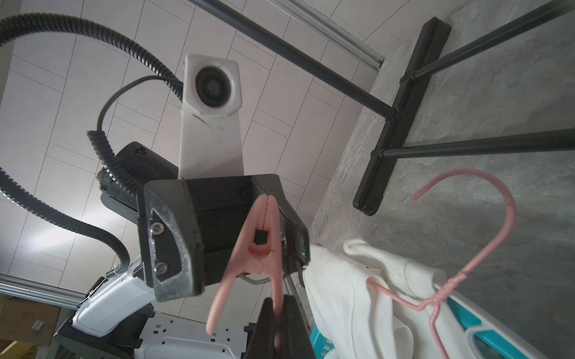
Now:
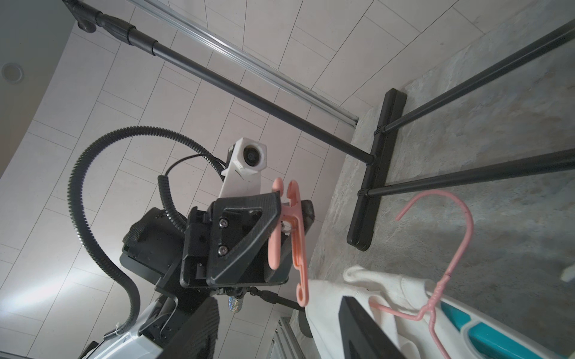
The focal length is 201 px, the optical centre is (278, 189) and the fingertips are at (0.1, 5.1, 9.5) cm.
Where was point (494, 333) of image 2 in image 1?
[503, 342]
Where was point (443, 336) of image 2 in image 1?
[443, 331]
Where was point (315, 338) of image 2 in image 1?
[309, 297]
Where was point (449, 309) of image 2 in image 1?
[457, 306]
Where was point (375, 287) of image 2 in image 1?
[376, 264]
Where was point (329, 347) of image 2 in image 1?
[322, 312]
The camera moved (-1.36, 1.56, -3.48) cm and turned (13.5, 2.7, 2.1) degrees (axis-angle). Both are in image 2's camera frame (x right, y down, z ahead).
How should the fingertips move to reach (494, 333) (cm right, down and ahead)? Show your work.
In image 1: (503, 342)
Lens distortion: small
Corrected for the turn = (503, 342) rotated by (-13.5, -2.7, -2.1) degrees = (539, 411)
Shift in y = 411 - 333 = 78 px
Pixels from centre = 411 - 189 = 222 px
Depth = (focal length · move down - pixels from centre · move ahead) / shift = (201 · 1.56 - 222 · (-3.48)) / 78 = (313.56 - (-772.56)) / 78 = 1086.12 / 78 = 13.9 cm
Right of the camera ≈ 15.0 cm
Down from the camera ≈ 9.2 cm
Offset = (right, down, depth) - fingertips = (15.0, 9.2, 13.9) - (0.1, 5.1, 9.5) = (14.9, 4.1, 4.4) cm
If I closed now, would that point be between the fingertips? no
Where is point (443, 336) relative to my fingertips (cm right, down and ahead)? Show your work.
In image 1: (443, 331)
Lens distortion: small
Corrected for the turn = (443, 331) rotated by (-13.5, -2.7, -2.1) degrees = (469, 401)
Shift in y = 401 - 336 = 65 px
Pixels from centre = 401 - 189 = 212 px
Depth = (focal length · move down - pixels from centre · move ahead) / shift = (201 · 1.56 - 212 · (-3.48)) / 65 = (313.56 - (-737.76)) / 65 = 1051.32 / 65 = 16.2 cm
Right of the camera ≈ 13.3 cm
Down from the camera ≈ 11.0 cm
Offset = (right, down, depth) - fingertips = (13.3, 11.0, 16.2) - (0.1, 5.1, 9.5) = (13.2, 5.9, 6.7) cm
If I closed now, would that point be between the fingertips? no
